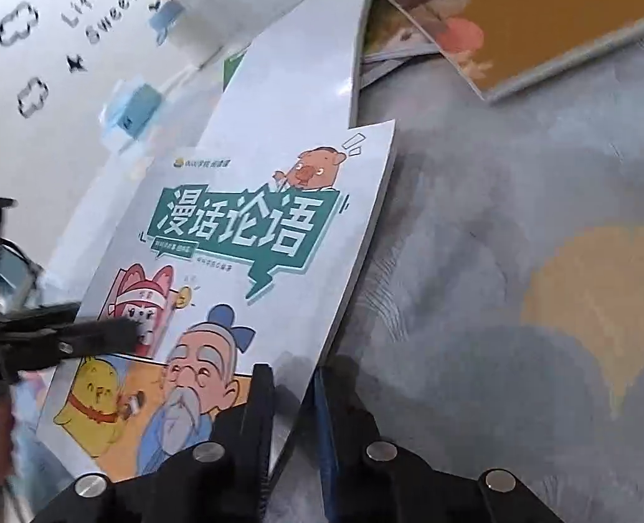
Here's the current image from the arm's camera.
the surface at (107,37) camera distance: 1434 millimetres
viewer distance to the surface at (30,3): 1095 millimetres
the surface at (603,145) distance from lens: 101 millimetres
the surface at (416,240) z-depth: 132 millimetres
distance the surface at (107,37) to the surface at (340,271): 2001 millimetres
range to the surface at (240,268): 168 millimetres
depth of the surface at (552,154): 113 millimetres
depth reading for the surface at (340,271): 140 millimetres
